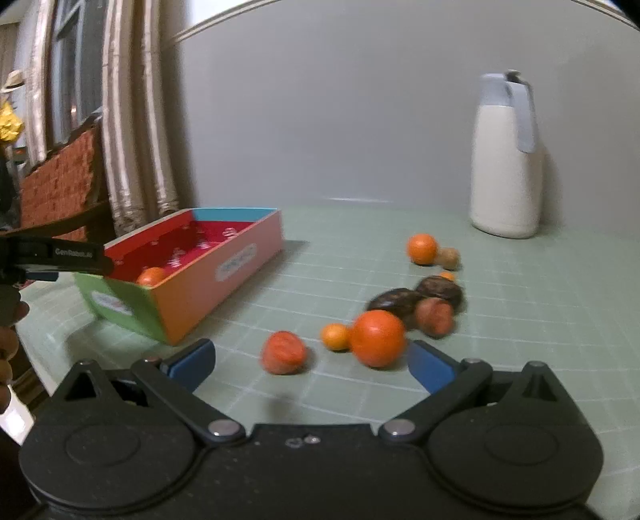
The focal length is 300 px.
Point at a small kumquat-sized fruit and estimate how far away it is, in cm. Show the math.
Location: (336, 337)
Edge pixels: (334, 323), (334, 351)
Size in pixels = 351 - 323 = 28 px
Actual size ~ 2.1 cm
Depth = focal length * actual size / size in pixels = 300 * 2.1 / 28 = 22.5 cm
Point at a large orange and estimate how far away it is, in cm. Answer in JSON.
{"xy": [378, 338], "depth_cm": 18.9}
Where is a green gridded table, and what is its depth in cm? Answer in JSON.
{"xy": [520, 320], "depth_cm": 22.9}
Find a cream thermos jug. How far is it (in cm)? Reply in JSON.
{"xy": [506, 160], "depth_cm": 36.4}
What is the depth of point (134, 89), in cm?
63.5
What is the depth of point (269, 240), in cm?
39.1
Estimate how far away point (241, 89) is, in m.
0.636
